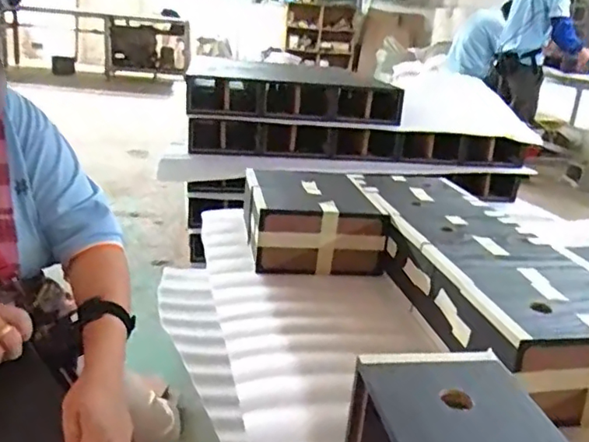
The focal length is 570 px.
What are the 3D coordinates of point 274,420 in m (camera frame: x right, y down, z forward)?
(-0.021, 0.208, 0.599)

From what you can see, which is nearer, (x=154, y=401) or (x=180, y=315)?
(x=154, y=401)

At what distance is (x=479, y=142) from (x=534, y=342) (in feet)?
4.478

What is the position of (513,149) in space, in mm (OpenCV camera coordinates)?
(743, -244, 1905)

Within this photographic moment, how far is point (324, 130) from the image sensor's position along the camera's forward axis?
1.799m

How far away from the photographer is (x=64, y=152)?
833mm

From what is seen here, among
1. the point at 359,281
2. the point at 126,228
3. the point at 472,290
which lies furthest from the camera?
the point at 126,228

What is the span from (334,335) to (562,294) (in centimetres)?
29.3

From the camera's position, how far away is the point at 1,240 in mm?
758

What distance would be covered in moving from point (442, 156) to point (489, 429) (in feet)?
4.808

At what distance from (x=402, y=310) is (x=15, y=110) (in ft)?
2.055

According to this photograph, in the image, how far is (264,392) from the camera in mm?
631

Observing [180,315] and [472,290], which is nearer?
[472,290]

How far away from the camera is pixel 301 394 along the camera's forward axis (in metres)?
0.628

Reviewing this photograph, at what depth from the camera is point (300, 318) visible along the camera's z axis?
2.625ft

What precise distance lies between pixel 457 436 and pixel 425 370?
82mm

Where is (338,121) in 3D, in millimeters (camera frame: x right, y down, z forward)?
(141, -314, 1804)

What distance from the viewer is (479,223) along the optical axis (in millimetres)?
910

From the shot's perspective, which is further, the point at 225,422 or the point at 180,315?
the point at 180,315

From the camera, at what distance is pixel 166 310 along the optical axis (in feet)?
3.354

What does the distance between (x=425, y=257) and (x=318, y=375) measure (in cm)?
24.5

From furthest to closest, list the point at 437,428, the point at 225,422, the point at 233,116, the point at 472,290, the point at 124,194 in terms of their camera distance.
the point at 124,194 → the point at 233,116 → the point at 225,422 → the point at 472,290 → the point at 437,428

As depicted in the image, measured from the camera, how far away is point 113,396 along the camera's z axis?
2.062 ft
